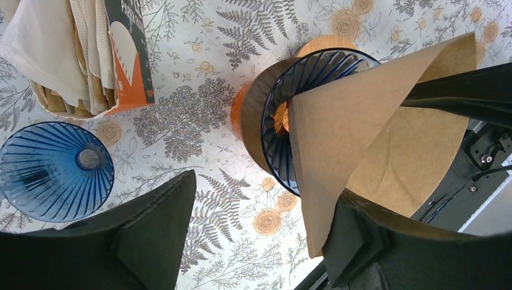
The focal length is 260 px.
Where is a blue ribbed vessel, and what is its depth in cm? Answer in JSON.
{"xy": [55, 160], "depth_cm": 28.0}
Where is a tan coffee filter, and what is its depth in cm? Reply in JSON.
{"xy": [365, 141], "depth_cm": 10.1}
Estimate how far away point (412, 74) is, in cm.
10.5
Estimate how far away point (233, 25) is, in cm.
32.1
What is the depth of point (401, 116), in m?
0.149
